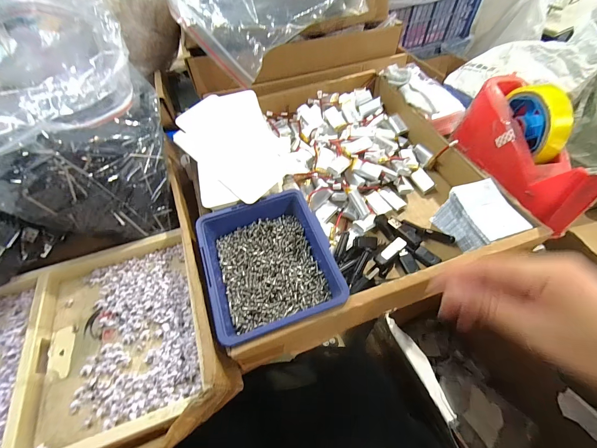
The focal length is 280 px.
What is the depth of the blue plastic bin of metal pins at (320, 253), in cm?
28.7
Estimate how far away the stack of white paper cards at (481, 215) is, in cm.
32.3
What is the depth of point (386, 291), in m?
0.319
